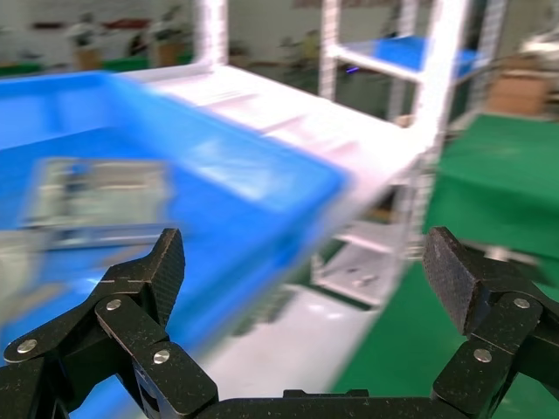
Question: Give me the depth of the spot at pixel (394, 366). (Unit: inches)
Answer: 21.9 inches

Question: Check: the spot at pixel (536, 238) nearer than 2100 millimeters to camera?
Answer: yes

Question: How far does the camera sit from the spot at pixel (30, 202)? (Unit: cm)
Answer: 32.8 centimeters

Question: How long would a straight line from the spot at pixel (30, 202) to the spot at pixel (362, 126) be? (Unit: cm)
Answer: 47.3 centimeters

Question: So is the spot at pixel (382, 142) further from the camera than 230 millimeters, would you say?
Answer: yes

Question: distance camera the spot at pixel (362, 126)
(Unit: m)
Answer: 0.617 meters

